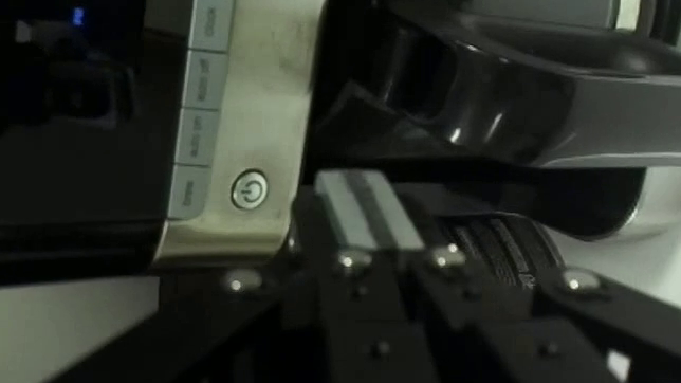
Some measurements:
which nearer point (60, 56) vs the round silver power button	point (60, 56)
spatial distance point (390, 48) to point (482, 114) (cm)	3.6
